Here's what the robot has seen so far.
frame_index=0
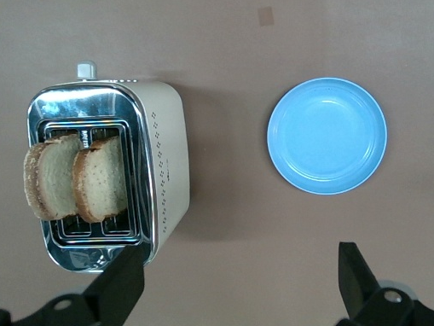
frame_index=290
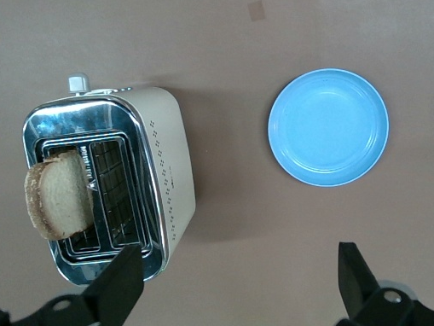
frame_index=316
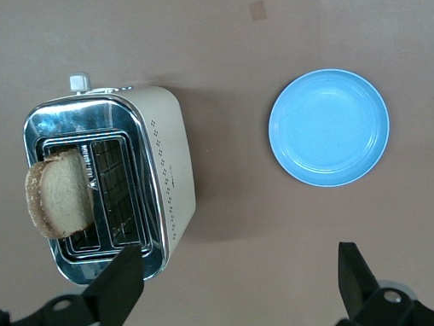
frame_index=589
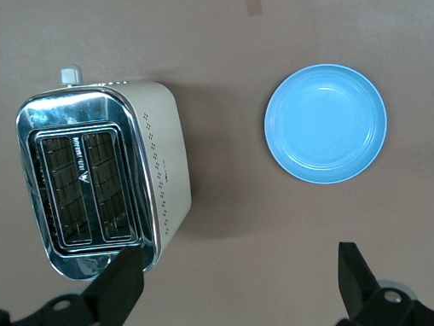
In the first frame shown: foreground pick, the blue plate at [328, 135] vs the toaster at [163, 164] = toaster
